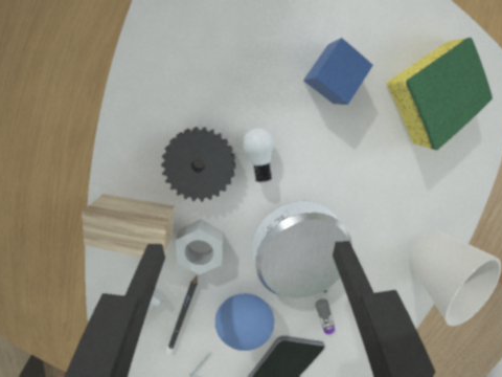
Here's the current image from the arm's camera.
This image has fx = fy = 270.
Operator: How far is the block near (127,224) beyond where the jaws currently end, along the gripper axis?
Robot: About 31 millimetres, forward only.
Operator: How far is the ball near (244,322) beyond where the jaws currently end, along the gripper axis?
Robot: About 17 millimetres, forward only.
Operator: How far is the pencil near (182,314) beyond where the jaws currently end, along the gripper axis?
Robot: About 48 millimetres, forward only.
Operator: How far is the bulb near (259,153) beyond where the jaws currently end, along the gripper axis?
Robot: About 66 millimetres, forward only.
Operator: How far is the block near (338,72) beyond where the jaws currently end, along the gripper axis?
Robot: About 73 millimetres, forward only.
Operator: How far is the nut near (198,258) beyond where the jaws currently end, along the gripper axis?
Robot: About 59 millimetres, forward only.
